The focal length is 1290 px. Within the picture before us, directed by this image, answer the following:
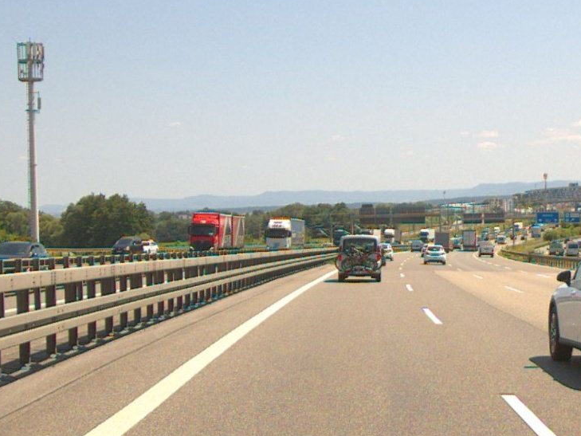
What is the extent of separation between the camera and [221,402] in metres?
12.8

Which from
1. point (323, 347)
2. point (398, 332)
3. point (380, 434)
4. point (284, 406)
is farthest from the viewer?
point (398, 332)

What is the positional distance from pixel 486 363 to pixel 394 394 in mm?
3666

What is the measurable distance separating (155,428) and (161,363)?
5.65 metres

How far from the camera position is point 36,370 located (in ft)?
51.7

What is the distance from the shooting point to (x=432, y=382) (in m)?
14.3

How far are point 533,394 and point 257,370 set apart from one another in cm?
374

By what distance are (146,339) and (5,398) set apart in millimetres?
8012

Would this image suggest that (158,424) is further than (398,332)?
No

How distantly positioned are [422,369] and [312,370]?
1364 millimetres

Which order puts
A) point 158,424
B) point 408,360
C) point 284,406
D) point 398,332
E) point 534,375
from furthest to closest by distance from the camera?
1. point 398,332
2. point 408,360
3. point 534,375
4. point 284,406
5. point 158,424

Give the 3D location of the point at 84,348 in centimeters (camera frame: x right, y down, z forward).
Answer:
(-291, 178, 1850)

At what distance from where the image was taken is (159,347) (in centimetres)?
1907

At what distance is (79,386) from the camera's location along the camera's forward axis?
46.2 feet

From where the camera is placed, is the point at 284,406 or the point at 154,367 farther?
the point at 154,367

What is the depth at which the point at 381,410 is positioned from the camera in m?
12.1

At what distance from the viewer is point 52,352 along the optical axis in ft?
56.6

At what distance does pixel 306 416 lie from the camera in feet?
38.2

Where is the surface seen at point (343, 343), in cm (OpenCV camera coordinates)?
(82, 185, 1979)

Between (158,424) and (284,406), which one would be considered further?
(284,406)

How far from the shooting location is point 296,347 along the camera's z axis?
19.2 metres

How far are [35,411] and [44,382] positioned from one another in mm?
2487

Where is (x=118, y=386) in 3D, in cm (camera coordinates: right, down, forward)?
(-186, 175, 1411)
